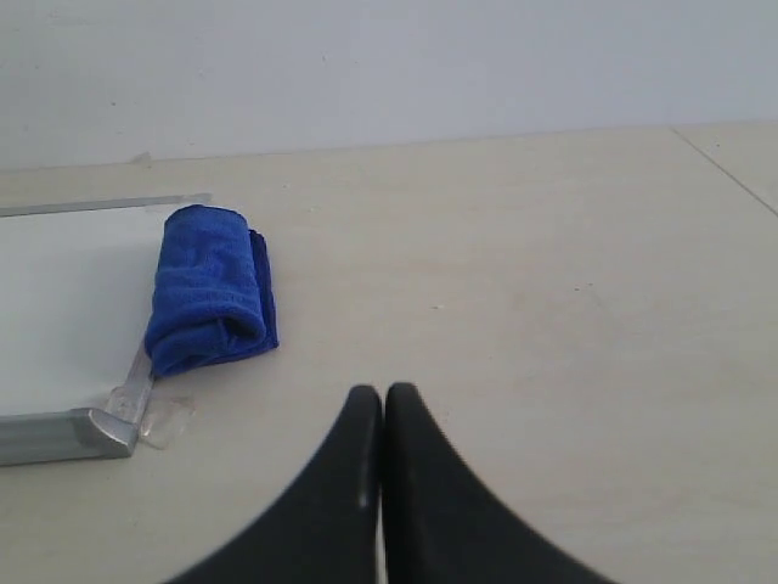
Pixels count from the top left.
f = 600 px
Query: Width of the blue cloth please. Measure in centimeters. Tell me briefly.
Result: The blue cloth measures 8.6 cm across.
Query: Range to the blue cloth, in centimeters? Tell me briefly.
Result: In this image, the depth of the blue cloth is roughly 38.4 cm.
